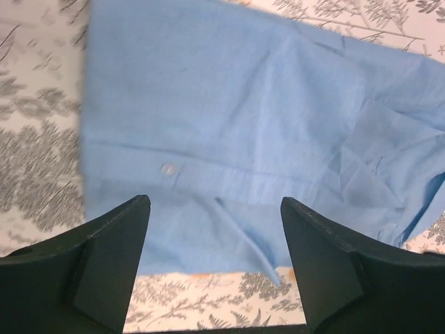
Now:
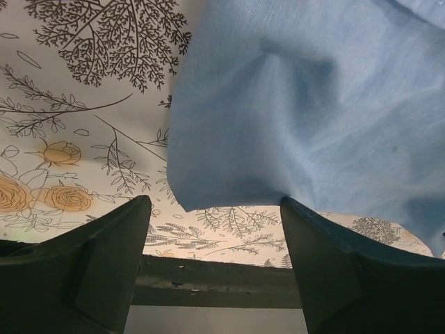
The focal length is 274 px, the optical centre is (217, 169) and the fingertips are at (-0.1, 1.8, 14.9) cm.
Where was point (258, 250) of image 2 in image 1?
[185, 315]
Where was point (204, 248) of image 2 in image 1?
[142, 320]
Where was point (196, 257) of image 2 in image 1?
[140, 330]
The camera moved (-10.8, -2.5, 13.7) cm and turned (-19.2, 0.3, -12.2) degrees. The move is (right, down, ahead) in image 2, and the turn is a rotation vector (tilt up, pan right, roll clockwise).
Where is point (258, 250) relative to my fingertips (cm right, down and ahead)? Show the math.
Same point in image 1: (185, 315)
Lens distortion: small
With the camera's turn undone = (185, 315) rotated by (19.2, -0.3, 12.2) degrees = (169, 204)
Disparity in x = 169 − 258 = -89 px
Pixels from centre = 169 − 217 = -48 px
Depth = (focal length × move right − pixels from centre × move ahead) / disparity = (274 × (-10.8) − (-48) × 13.7) / (-89) = (-2959.2 − (-657.6)) / (-89) = -2301.6 / (-89) = 25.9 cm
Right of the camera = (x − centre x) × depth / focal length = (258 − 217) × 25.9 / 274 = 3.9 cm
Down from the camera = (y − centre y) × depth / focal length = (250 − 169) × 25.9 / 274 = 7.7 cm
Offset = (right, down, depth) − fingertips = (3.9, 7.7, 25.9) − (-0.1, 1.8, 14.9) = (4.0, 5.9, 11.0) cm
Between the fingers? no
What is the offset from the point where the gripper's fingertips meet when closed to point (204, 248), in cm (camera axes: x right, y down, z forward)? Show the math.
Same point in image 1: (142, 320)
Lens distortion: small
With the camera's turn undone = (142, 320) rotated by (19.2, -0.3, 12.2) degrees = (130, 200)
Disparity in x = 130 − 204 = -74 px
Pixels from centre = 130 − 217 = -87 px
Depth = (focal length × move right − pixels from centre × move ahead) / disparity = (274 × (-10.8) − (-87) × 13.7) / (-74) = (-2959.2 − (-1191.9)) / (-74) = -1767.3 / (-74) = 23.9 cm
Right of the camera = (x − centre x) × depth / focal length = (204 − 217) × 23.9 / 274 = -1.1 cm
Down from the camera = (y − centre y) × depth / focal length = (248 − 169) × 23.9 / 274 = 6.9 cm
Offset = (right, down, depth) − fingertips = (-1.1, 6.9, 23.9) − (-0.1, 1.8, 14.9) = (-1.0, 5.1, 9.0) cm
Between the fingers? no
